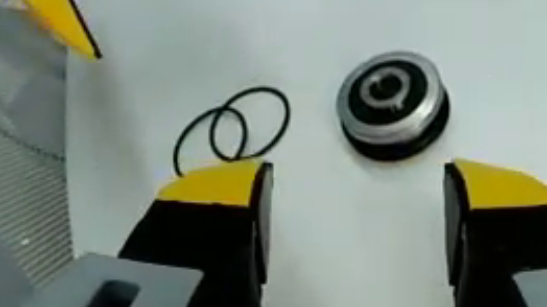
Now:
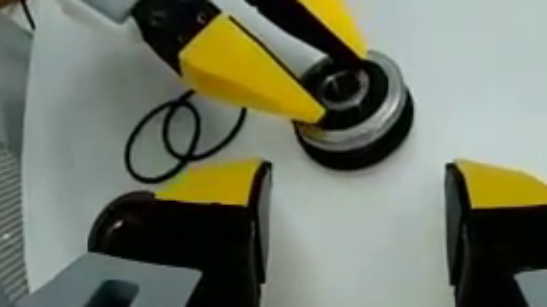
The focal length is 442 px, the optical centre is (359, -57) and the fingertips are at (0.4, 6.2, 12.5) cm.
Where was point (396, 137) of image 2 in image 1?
[432, 133]
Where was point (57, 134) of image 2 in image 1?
[102, 139]
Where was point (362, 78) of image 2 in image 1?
[404, 78]
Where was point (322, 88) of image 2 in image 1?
[367, 88]
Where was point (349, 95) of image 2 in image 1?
[392, 94]
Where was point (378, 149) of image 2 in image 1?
[415, 144]
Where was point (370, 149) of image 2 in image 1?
[409, 144]
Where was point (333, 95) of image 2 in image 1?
[377, 94]
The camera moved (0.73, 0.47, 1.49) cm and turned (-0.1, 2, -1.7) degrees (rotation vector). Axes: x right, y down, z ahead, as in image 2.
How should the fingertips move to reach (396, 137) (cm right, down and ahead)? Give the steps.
Same point in image 1: (432, 133)
Lens distortion: too large to triangulate
Depth by eye: about 13.6 cm
Right of the camera: about 1.2 cm
Down from the camera: about 6.4 cm
From the fingertips = (right, down, depth) - fingertips = (1.2, 6.4, 13.6) - (0.4, 6.2, 12.5) = (0.8, 0.2, 1.1) cm
Between the fingers? maybe
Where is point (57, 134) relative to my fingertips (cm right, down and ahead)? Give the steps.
Same point in image 1: (102, 139)
Lens distortion: too large to triangulate
Depth by eye: about 18.5 cm
Right of the camera: about -16.6 cm
Down from the camera: about 10.5 cm
From the fingertips = (right, down, depth) - fingertips = (-16.6, 10.5, 18.5) - (0.4, 6.2, 12.5) = (-17.0, 4.3, 6.0) cm
Between the fingers? no
